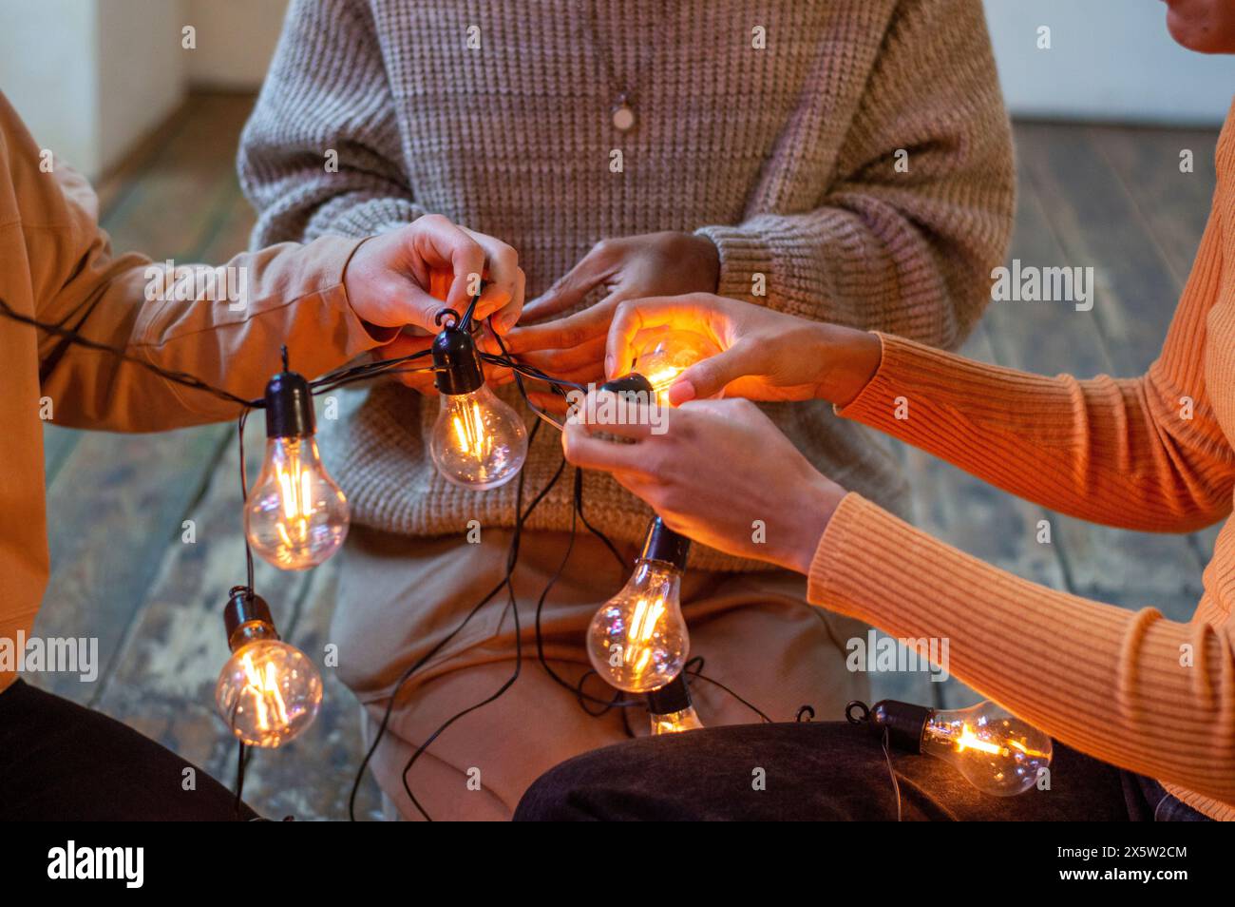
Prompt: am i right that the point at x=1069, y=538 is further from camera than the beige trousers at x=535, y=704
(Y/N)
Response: Y

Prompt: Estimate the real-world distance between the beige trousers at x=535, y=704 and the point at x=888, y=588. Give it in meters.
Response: Roughly 0.334 meters

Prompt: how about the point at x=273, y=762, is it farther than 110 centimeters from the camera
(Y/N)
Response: Y

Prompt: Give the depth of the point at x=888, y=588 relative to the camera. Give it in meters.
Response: Roughly 1.037 meters

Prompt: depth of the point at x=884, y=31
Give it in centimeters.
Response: Roughly 131.0 centimeters

